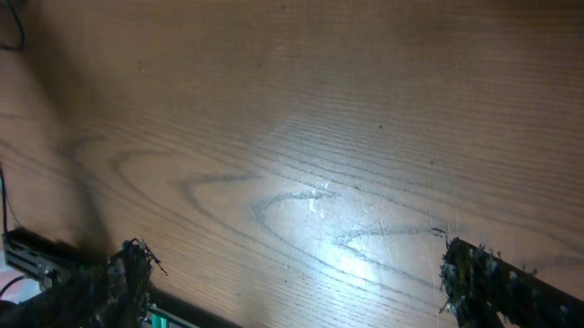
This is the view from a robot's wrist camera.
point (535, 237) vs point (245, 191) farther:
Point (245, 191).
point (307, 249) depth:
30.8 cm.
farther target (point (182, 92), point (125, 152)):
Point (125, 152).
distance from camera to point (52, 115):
40.7 cm.
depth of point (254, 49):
28.3 cm.
